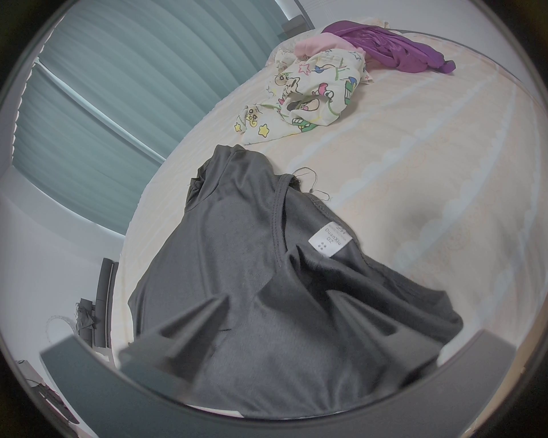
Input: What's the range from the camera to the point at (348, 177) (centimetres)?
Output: I'd estimate 13.7 centimetres.
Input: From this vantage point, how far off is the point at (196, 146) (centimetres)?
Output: 52.2 centimetres.
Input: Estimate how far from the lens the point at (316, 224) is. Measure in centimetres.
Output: Around 12.6 centimetres.
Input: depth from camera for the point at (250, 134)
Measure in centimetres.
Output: It's roughly 24.7 centimetres from the lens.
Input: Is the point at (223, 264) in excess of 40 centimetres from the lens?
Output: Nope.
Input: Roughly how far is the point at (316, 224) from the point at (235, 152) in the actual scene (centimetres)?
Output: Roughly 17.1 centimetres.
